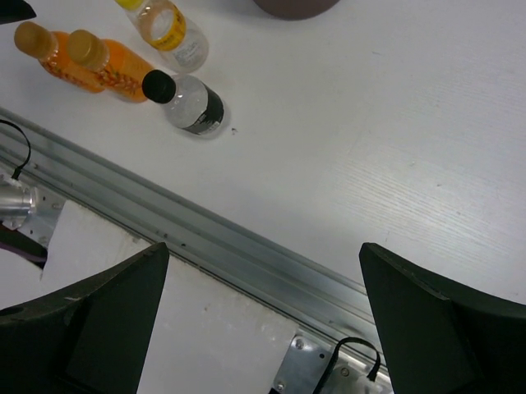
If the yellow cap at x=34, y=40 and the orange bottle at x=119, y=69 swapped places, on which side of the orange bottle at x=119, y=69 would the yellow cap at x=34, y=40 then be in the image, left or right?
right
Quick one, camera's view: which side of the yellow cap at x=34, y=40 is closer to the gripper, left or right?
right
